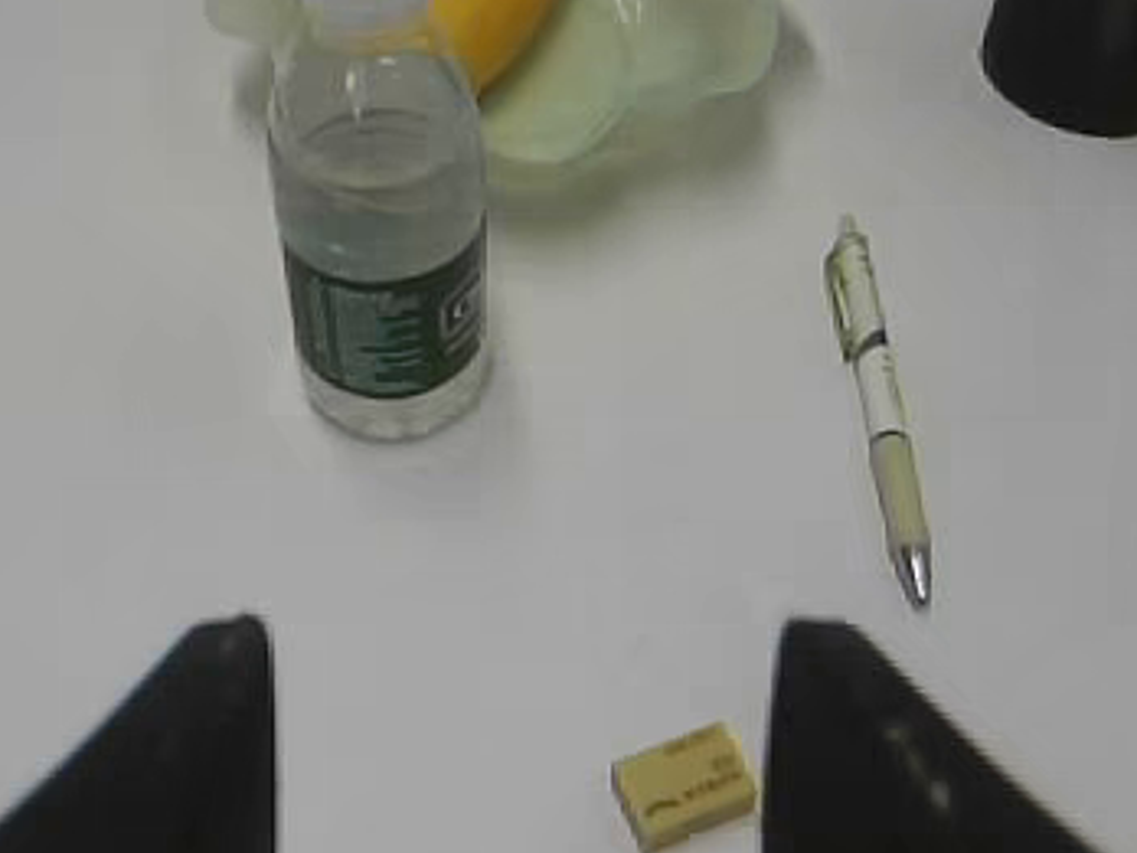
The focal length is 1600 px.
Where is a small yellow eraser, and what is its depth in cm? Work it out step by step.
Location: (687, 786)
Endpoints: (626, 811), (743, 761)
Size in pixels = sqrt((743 - 626)^2 + (811 - 761)^2) = 127 px
Actual size ≈ 3.3 cm
Depth = focal length * actual size / size in pixels = 1600 * 3.3 / 127 = 41.6 cm
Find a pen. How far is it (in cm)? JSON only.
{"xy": [854, 295], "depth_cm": 51.9}
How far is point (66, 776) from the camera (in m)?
0.093
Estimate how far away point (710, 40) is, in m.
0.587
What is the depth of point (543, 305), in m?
0.527
